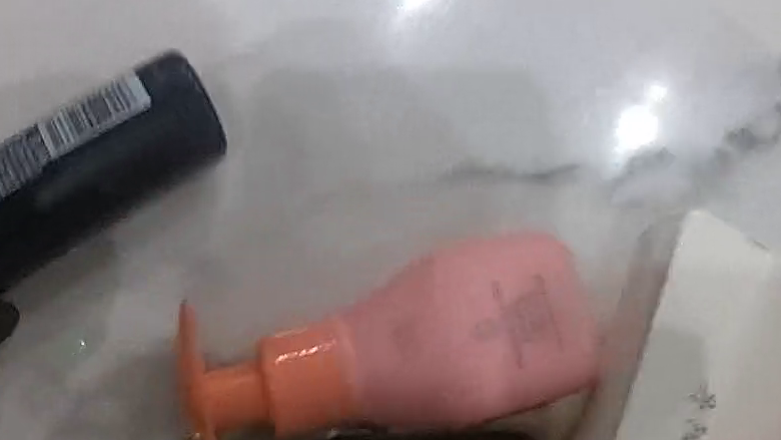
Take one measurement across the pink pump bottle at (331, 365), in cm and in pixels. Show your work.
Real size ≈ 10.2 cm
Endpoints: (182, 400), (592, 305)
Apparent size = √((592 - 182)² + (400 - 305)²) = 421 px
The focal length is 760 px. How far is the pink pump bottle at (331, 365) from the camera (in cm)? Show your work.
Depth = focal length · real size / apparent size = 760 · 10.2 / 421 = 18.4 cm
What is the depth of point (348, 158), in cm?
22.2
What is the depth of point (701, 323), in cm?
18.1
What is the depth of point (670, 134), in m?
0.26
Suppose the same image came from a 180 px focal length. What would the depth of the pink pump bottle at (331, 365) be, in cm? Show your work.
Depth = focal length · real size / apparent size = 180 · 10.2 / 421 = 4.4 cm
